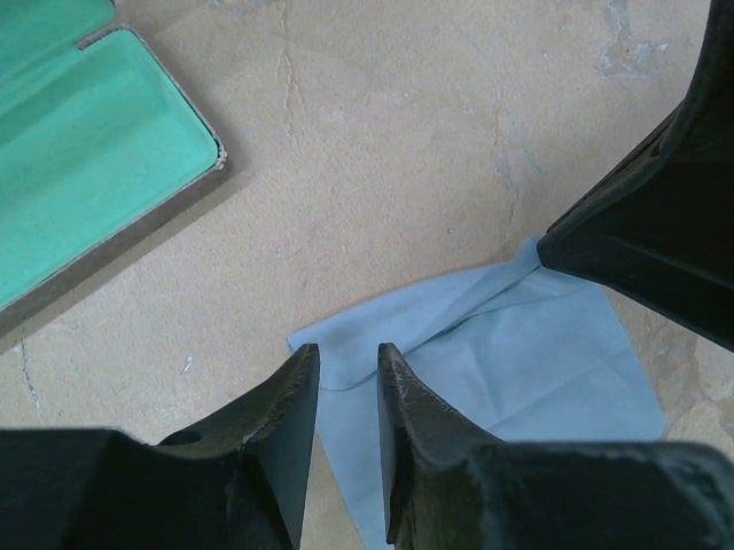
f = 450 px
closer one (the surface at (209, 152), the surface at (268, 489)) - the surface at (268, 489)
